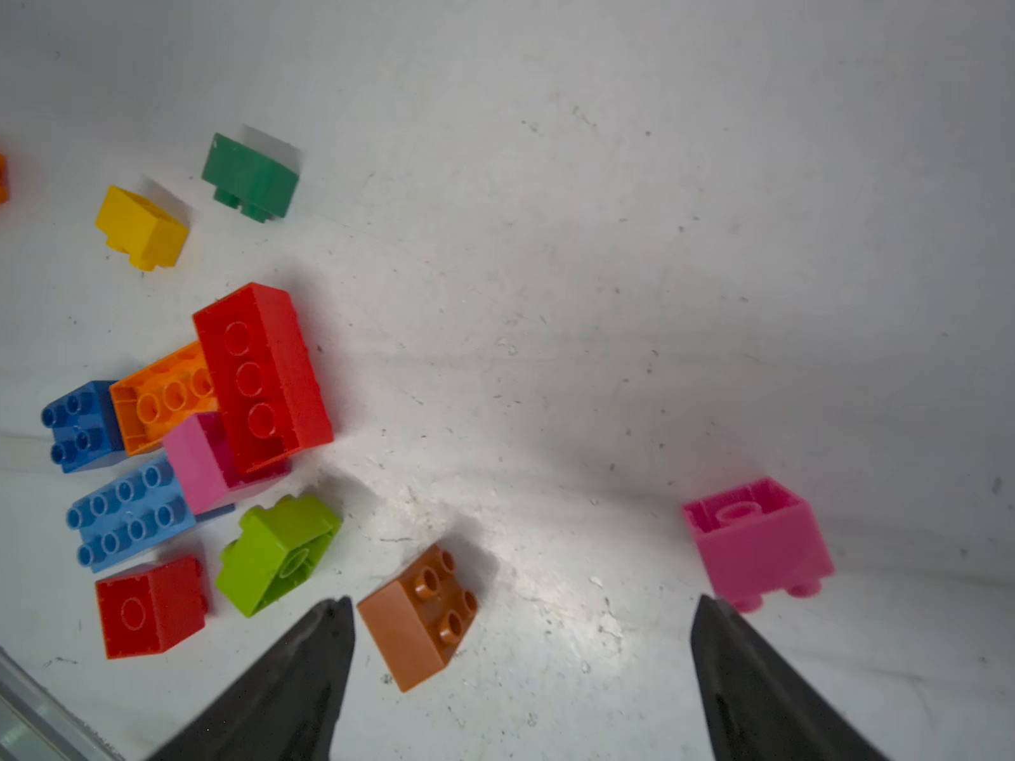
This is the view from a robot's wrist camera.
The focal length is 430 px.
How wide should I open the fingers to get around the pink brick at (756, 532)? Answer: Just about 3.1 cm.
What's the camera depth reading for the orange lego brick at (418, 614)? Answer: Somewhere near 14.0 cm.
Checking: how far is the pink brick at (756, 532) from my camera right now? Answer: It's 11.7 cm away.
